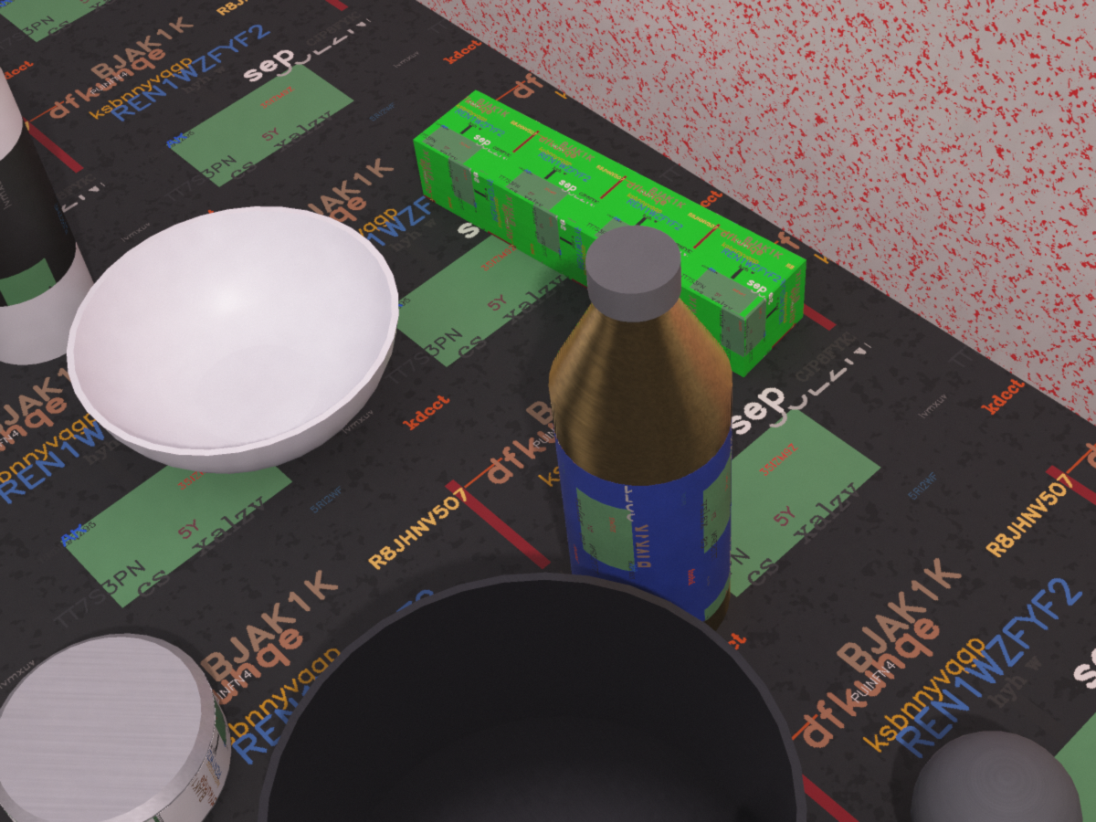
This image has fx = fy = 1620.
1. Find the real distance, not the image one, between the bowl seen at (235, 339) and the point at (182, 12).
26.8 centimeters
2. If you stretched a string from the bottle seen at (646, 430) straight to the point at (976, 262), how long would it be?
40.6 centimeters
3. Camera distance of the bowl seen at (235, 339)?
75.9 centimeters
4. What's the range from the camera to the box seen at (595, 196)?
75.0 centimeters
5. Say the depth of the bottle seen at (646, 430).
53.2 centimeters
